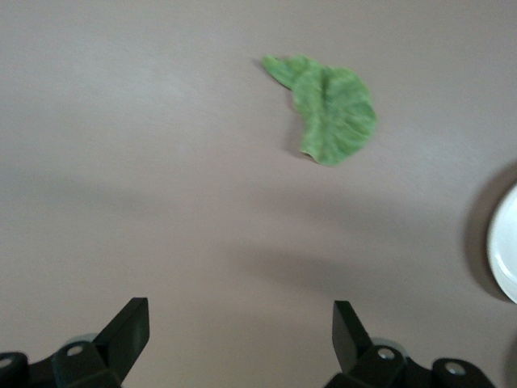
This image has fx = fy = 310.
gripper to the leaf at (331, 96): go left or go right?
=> right
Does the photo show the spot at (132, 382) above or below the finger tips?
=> below
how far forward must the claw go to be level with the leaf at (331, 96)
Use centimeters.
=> 20.0
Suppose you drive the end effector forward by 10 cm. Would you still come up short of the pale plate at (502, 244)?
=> yes
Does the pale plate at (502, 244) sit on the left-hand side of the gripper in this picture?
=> no
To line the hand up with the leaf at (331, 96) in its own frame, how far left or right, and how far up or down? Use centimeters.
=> 8.9 right, 15.8 up
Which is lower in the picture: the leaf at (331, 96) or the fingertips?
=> the fingertips
